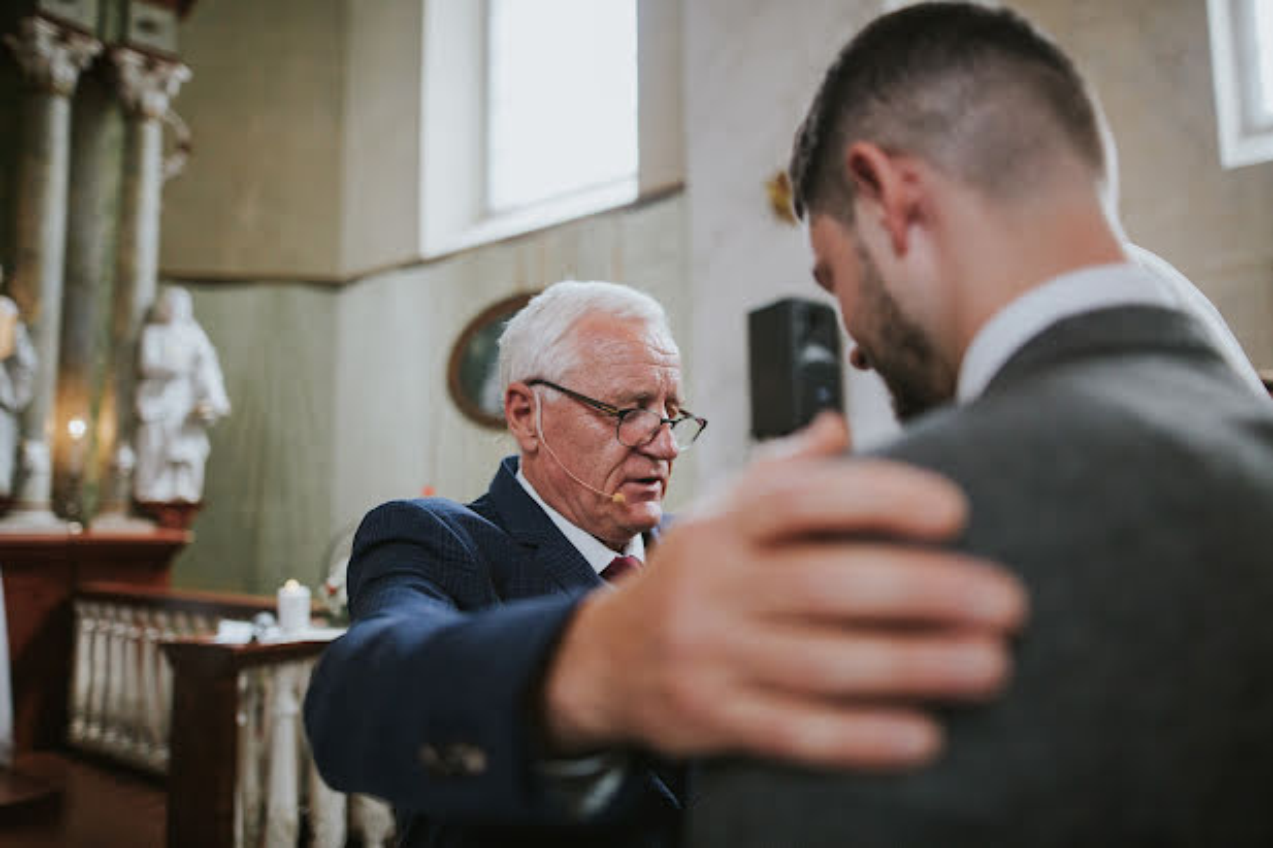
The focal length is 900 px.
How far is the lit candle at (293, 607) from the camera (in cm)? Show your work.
Edge pixels: (293, 578), (292, 635)
Real size ≈ 21.5 cm
Size in the image = √((293 − 292)² + (635 − 578)²) = 57 px
Distance = focal length × real size ÷ size in the image = 900 × 21.5 ÷ 57 = 339.5 cm
